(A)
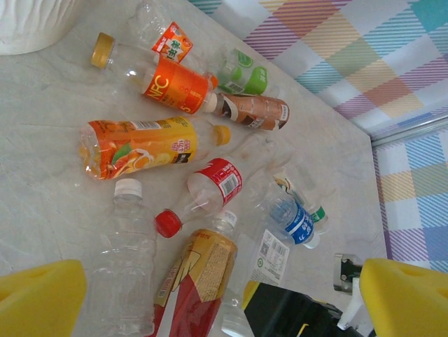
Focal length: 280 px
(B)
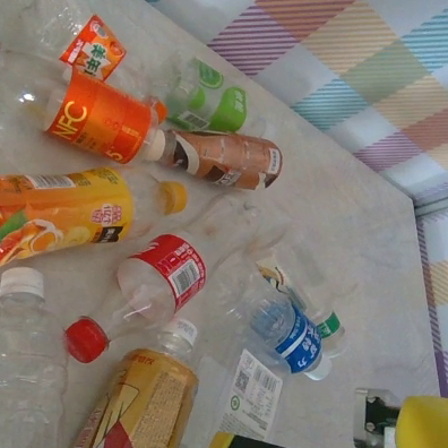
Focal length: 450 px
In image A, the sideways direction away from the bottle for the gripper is right.
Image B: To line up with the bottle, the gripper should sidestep left.
